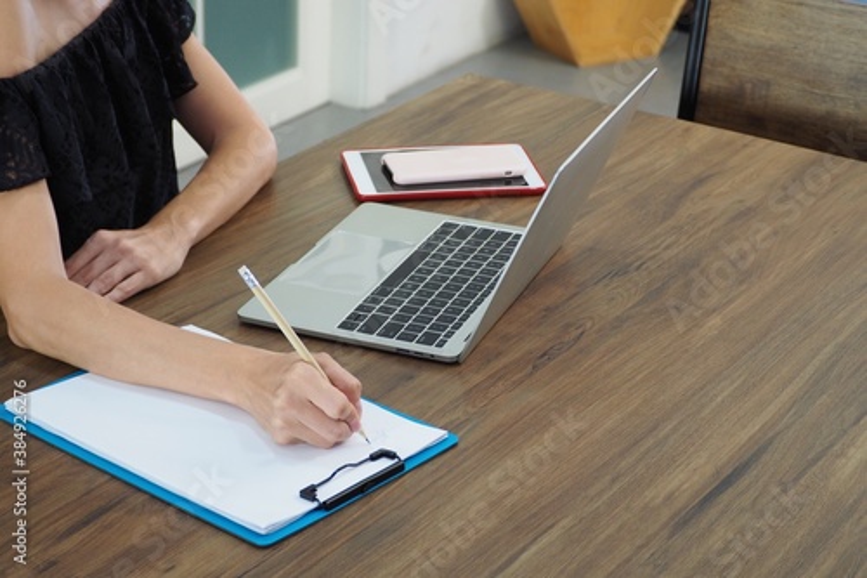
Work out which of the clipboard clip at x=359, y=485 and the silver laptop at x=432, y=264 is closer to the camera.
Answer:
It looks like the clipboard clip is nearer.
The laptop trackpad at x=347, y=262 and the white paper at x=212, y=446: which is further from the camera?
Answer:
That would be the laptop trackpad.
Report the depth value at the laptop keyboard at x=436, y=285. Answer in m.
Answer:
I'd estimate 1.91 meters.
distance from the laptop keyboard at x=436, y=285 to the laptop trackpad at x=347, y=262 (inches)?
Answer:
That's roughly 4 inches.
